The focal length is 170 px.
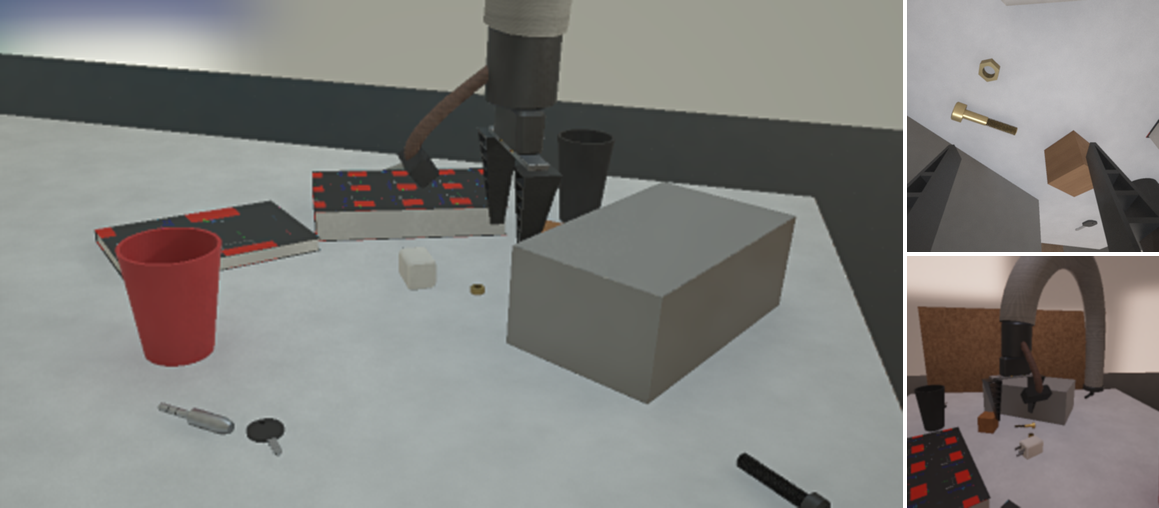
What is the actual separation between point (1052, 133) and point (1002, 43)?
0.089 m

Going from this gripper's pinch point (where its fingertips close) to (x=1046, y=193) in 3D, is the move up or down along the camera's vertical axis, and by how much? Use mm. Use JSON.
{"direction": "down", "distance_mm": 81}

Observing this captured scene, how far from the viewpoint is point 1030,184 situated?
0.222 m

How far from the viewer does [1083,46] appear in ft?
0.358

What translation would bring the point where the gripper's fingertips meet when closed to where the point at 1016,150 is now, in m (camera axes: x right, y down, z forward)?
(-0.010, 0.009, 0.066)

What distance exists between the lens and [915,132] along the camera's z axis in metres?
0.140

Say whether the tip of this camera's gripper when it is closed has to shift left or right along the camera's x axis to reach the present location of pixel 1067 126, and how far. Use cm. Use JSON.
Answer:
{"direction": "right", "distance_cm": 3.9}

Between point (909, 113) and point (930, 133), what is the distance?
23 millimetres

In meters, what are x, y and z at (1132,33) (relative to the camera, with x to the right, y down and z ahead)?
(0.062, -0.058, 0.105)

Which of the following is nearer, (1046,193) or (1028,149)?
(1028,149)

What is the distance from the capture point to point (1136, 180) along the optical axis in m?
0.221

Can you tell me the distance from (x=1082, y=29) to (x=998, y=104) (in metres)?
0.080

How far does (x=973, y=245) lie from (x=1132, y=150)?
17.9 centimetres

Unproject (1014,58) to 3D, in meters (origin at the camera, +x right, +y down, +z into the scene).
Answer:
(-0.012, -0.046, 0.113)

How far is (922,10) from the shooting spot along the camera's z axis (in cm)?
9.4

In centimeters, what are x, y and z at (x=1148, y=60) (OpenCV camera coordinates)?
(8.1, -4.6, 11.6)

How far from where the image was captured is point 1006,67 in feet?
0.383

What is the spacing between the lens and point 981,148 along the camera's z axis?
0.172 metres

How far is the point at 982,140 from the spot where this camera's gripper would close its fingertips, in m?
0.070

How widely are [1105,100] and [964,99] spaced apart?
115mm

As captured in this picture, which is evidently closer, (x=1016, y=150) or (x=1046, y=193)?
(x=1016, y=150)

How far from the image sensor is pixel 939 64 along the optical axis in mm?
114

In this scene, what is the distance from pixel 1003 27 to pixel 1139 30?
0.085m

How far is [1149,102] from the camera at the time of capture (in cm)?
14.0

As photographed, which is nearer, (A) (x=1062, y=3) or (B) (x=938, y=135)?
(A) (x=1062, y=3)

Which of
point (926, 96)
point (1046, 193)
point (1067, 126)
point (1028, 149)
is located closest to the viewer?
point (926, 96)

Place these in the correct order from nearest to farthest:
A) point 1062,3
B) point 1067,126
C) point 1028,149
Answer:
point 1062,3
point 1067,126
point 1028,149
